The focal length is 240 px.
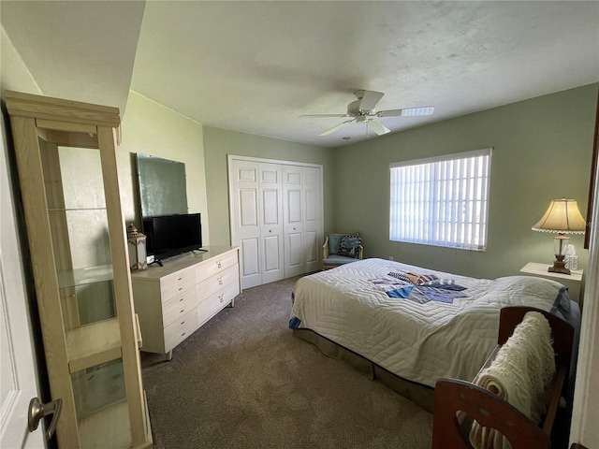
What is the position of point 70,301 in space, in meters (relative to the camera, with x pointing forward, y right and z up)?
(1.17, -1.13, -0.38)

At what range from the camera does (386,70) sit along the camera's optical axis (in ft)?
6.72

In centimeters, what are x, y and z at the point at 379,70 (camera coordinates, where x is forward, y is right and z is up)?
(204, 69, 132)

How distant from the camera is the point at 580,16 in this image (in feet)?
4.80

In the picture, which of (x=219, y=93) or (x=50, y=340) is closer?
(x=50, y=340)

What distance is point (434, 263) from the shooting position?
11.9 ft

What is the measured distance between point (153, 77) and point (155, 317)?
2.11 metres

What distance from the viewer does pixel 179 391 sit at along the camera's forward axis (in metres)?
1.83

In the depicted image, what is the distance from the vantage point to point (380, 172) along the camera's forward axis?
4.21 meters

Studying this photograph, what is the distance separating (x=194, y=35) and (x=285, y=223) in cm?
316

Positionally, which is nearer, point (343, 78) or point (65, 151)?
point (65, 151)

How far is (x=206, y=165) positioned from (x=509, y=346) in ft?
11.8

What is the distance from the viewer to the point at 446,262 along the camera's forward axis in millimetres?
3498

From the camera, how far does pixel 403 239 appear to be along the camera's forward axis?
157 inches

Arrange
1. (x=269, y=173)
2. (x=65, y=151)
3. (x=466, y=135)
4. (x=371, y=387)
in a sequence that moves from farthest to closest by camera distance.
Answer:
(x=269, y=173) → (x=466, y=135) → (x=371, y=387) → (x=65, y=151)

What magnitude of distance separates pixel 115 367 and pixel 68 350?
26 cm

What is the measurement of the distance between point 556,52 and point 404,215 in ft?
8.00

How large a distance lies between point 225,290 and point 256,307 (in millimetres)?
534

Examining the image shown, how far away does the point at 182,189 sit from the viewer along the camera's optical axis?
118 inches

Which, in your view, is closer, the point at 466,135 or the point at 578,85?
the point at 578,85

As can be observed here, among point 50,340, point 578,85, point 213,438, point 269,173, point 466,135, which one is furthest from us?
point 269,173

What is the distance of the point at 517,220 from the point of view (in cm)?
285

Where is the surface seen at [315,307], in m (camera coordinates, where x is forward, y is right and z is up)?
(2.33, 0.16, -0.81)
